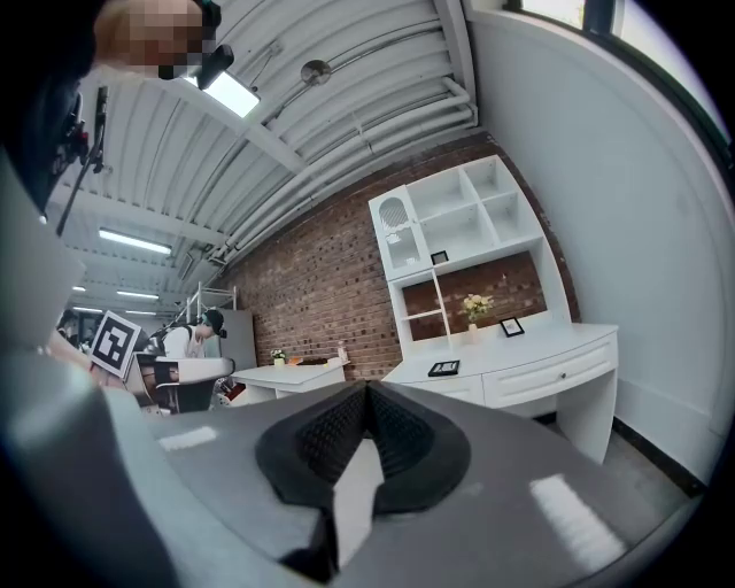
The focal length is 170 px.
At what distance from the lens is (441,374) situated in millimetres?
587

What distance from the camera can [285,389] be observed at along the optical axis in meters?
1.01

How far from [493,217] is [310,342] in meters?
1.93

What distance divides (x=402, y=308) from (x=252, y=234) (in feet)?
7.26

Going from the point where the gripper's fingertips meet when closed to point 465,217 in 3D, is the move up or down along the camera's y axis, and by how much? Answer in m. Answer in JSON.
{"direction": "up", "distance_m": 0.583}

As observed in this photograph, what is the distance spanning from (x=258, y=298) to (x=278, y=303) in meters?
0.49

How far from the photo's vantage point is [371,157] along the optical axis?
1.42 meters

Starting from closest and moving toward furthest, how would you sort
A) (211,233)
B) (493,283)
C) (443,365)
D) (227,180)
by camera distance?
(443,365), (493,283), (227,180), (211,233)

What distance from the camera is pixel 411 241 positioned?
1034 mm

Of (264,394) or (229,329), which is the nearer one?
(264,394)

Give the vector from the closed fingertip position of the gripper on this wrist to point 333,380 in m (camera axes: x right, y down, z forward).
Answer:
(-0.259, 0.586, 1.117)

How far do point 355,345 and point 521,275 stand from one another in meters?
1.41

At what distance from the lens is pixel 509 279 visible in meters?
1.02

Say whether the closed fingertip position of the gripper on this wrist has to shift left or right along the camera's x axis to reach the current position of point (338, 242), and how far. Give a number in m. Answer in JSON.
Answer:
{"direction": "left", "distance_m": 0.299}

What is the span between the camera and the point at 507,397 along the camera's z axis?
0.47 meters

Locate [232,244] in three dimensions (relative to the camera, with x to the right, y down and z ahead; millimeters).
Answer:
(-1988, -761, 2101)

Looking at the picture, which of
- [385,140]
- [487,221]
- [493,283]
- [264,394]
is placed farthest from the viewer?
[264,394]

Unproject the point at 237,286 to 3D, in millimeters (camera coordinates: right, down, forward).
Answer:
(-2246, -164, 2551)

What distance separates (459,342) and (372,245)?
1052 mm

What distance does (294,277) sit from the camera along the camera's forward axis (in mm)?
1896

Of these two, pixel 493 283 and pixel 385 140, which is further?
pixel 385 140

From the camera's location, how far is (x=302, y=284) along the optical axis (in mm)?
1828

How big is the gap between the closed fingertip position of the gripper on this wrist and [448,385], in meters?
0.61

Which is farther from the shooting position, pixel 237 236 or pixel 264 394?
pixel 237 236

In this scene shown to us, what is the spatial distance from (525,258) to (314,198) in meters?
2.05

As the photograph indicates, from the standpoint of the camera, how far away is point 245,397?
4.050ft

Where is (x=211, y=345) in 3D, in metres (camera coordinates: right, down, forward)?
(-1.915, 0.598, 1.653)
